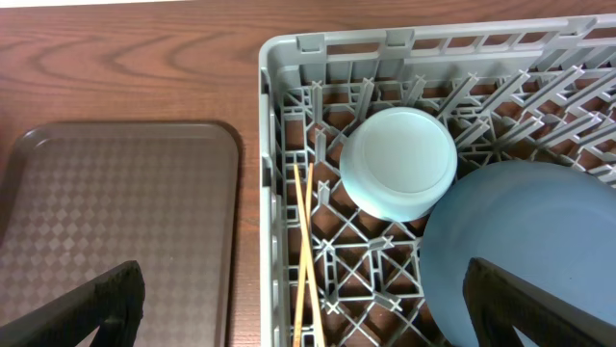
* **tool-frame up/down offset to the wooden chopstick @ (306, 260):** down 15.8cm
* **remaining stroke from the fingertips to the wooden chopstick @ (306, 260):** 19.8cm
